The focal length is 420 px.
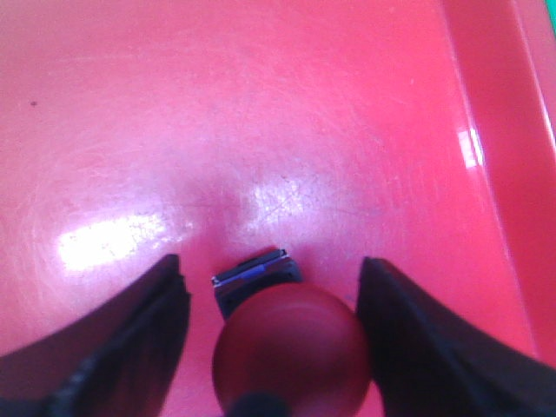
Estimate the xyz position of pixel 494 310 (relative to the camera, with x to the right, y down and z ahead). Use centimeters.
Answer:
(9.3, 5.2, 18.4)

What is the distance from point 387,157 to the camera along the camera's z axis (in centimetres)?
18.4

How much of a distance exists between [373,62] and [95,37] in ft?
0.378

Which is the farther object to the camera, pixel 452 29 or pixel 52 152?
pixel 452 29

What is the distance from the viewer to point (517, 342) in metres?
0.184

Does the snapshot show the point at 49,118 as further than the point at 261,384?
Yes

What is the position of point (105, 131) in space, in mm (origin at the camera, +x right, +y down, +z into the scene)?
(-68, -23, 169)

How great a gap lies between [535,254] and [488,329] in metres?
0.037

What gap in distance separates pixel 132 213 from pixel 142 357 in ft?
0.297

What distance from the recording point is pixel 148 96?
17.2cm

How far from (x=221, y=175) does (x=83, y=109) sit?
0.059 metres

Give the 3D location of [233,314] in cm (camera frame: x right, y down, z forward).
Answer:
(-1.1, 3.0, 10.3)

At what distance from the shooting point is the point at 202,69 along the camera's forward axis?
0.578 ft

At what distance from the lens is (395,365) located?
95mm

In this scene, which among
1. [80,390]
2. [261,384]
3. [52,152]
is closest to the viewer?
[80,390]

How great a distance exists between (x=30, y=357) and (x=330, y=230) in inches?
4.92

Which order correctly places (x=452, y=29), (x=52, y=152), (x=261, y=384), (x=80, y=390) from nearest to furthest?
(x=80, y=390) → (x=261, y=384) → (x=52, y=152) → (x=452, y=29)

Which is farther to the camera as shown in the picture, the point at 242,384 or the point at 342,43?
the point at 342,43

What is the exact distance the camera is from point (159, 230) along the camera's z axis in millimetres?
168

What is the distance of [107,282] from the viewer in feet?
0.537

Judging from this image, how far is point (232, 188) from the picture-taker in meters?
0.173

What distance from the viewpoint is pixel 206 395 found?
0.165m

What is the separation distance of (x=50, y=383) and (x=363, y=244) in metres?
0.136
